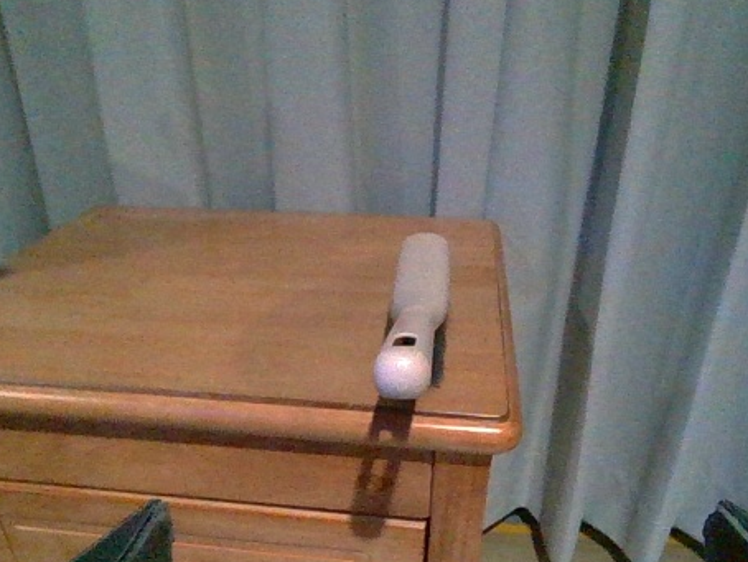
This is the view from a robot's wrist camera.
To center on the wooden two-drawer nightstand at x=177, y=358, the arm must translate left.
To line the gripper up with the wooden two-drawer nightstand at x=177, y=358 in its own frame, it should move 14.7 centimetres to the left and 14.2 centimetres down.
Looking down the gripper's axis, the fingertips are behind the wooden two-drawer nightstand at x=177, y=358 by 31.7 centimetres.
